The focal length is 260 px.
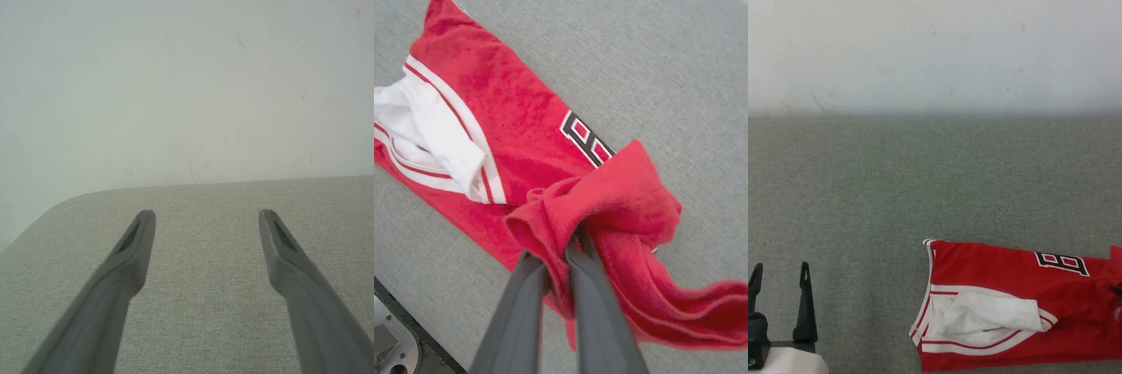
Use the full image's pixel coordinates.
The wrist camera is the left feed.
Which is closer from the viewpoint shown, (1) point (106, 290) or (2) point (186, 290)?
(1) point (106, 290)

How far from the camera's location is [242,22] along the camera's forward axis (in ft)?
1.364

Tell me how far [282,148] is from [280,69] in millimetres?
155

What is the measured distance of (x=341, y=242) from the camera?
251 mm

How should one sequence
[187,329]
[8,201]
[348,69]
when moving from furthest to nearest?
[8,201] > [348,69] > [187,329]

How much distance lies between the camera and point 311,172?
53.2 cm

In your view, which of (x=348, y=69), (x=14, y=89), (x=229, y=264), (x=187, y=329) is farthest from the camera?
(x=14, y=89)

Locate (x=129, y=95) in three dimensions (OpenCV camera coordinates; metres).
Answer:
(-0.112, -0.179, 0.508)

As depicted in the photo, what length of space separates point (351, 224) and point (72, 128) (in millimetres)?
538

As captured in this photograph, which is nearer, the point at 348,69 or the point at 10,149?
the point at 348,69

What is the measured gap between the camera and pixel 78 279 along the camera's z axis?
0.289 meters

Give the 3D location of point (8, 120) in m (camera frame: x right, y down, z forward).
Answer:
(-0.372, -0.139, 0.564)

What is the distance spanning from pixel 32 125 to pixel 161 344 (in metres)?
0.531

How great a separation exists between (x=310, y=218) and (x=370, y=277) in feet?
0.317

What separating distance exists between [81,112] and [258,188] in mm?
388

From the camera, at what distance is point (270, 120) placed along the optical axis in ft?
1.619

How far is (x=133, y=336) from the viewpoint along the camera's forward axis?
0.217 meters

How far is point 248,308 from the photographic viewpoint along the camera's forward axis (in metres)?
0.216

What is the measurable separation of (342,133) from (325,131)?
1.43 inches

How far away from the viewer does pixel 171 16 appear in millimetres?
428

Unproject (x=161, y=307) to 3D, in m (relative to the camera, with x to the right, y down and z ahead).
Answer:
(-0.023, 0.109, 0.236)

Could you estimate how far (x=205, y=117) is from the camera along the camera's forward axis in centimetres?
50.9
